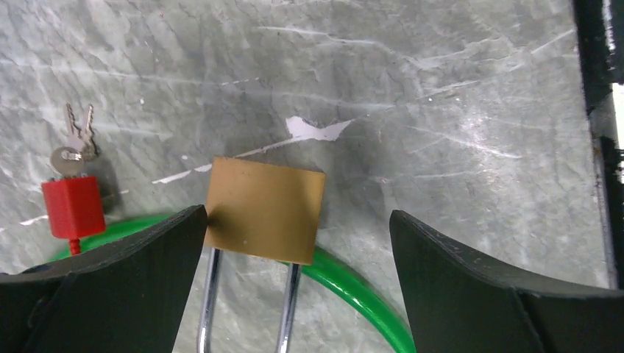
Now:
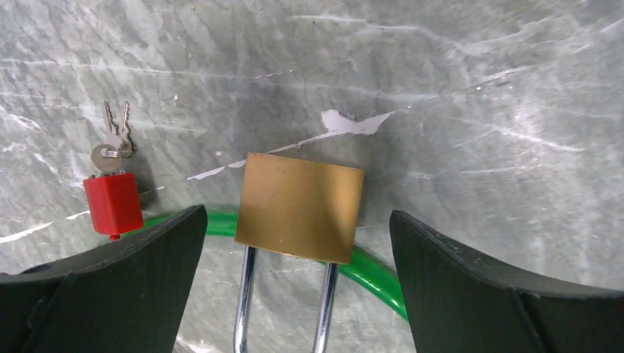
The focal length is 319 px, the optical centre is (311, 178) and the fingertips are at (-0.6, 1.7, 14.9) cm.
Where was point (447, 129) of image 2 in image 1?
[402, 136]
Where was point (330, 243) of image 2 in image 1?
[293, 243]
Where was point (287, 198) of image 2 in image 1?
[252, 200]
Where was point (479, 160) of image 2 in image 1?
[432, 166]
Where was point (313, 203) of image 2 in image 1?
[278, 206]
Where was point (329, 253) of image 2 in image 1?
[292, 253]
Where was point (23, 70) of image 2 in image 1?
out of view
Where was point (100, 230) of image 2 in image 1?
[59, 235]
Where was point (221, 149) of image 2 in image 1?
[187, 153]
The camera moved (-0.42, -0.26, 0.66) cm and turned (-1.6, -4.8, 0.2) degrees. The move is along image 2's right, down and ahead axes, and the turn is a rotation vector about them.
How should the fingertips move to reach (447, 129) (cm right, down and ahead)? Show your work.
Same point in image 1: (402, 136)
Lens distortion: small
With the camera's turn undone = (402, 136) rotated by (1.6, 4.8, -0.2) degrees = (432, 125)
Shift in x = 432 − 447 = -15 px
Pixels from centre = 432 − 311 = 121 px
Depth = (focal length × move right − pixels from centre × move ahead) / shift = (319 × (-0.42) − 121 × 0.66) / (-15) = (-133.98 − 79.86) / (-15) = -213.84 / (-15) = 14.3 cm
Right of the camera = (x − centre x) × depth / focal length = (447 − 311) × 14.3 / 319 = 6.1 cm
Down from the camera = (y − centre y) × depth / focal length = (129 − 178) × 14.3 / 319 = -2.2 cm
Offset = (right, down, depth) − fingertips = (6.1, -2.2, 14.3) − (-0.6, 1.7, 14.9) = (6.7, -3.9, -0.6) cm
Would closing now pinch that exact spot? no
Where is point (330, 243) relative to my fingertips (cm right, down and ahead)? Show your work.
Same point in image 1: (293, 243)
Lens distortion: small
With the camera's turn undone = (293, 243) rotated by (1.6, 4.8, -0.2) degrees = (320, 234)
Shift in x = 320 − 330 = -10 px
Pixels from centre = 320 − 311 = 9 px
Depth = (focal length × move right − pixels from centre × move ahead) / shift = (319 × (-0.42) − 9 × 0.66) / (-10) = (-133.98 − 5.94) / (-10) = -139.92 / (-10) = 14.0 cm
Right of the camera = (x − centre x) × depth / focal length = (330 − 311) × 14.0 / 319 = 0.8 cm
Down from the camera = (y − centre y) × depth / focal length = (243 − 178) × 14.0 / 319 = 2.9 cm
Offset = (right, down, depth) − fingertips = (0.8, 2.9, 14.0) − (-0.6, 1.7, 14.9) = (1.4, 1.2, -0.9) cm
Would closing now pinch that exact spot? yes
